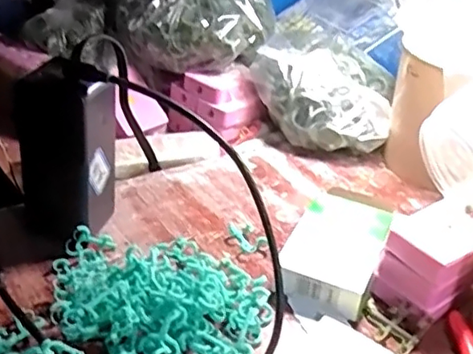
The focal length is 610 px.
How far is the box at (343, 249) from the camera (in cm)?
43.9
